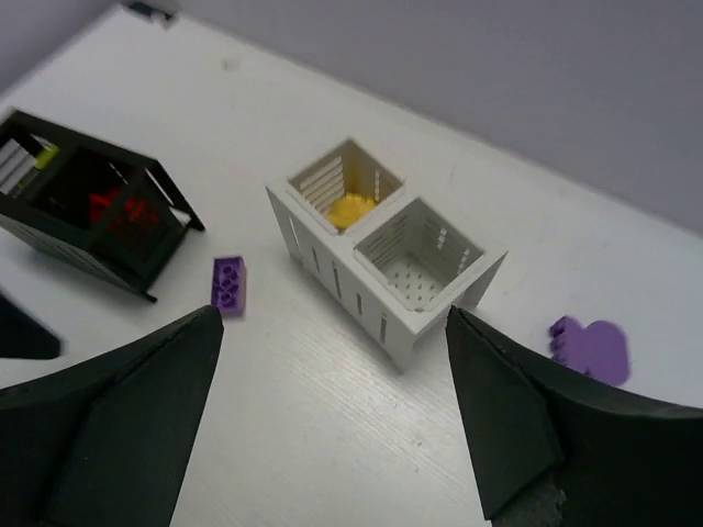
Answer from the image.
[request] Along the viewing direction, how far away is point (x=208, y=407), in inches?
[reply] 17.0
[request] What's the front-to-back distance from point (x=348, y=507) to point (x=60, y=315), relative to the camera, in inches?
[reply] 3.9
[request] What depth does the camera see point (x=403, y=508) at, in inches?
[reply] 15.0
